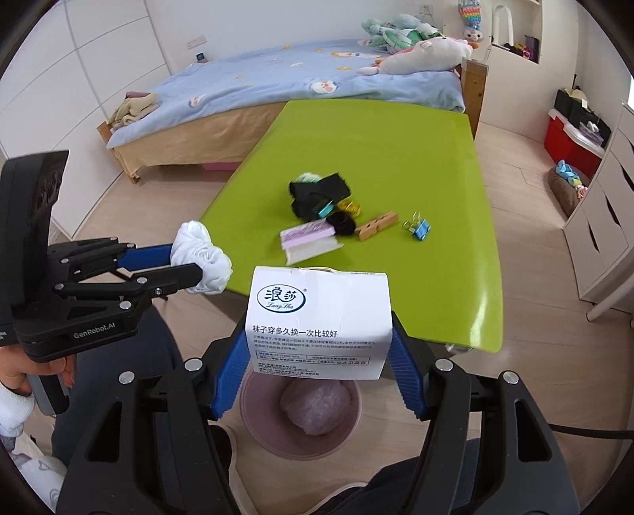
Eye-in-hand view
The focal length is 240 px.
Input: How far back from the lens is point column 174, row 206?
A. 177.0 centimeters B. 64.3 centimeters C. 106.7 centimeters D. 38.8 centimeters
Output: C
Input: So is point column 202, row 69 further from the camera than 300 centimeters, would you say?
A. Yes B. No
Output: B
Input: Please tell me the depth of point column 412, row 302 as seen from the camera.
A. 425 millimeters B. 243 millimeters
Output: B
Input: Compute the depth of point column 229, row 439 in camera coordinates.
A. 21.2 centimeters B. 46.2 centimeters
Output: B
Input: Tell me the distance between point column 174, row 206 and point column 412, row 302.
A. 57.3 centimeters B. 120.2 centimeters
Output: B
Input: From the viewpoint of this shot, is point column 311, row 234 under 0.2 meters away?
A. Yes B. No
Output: B
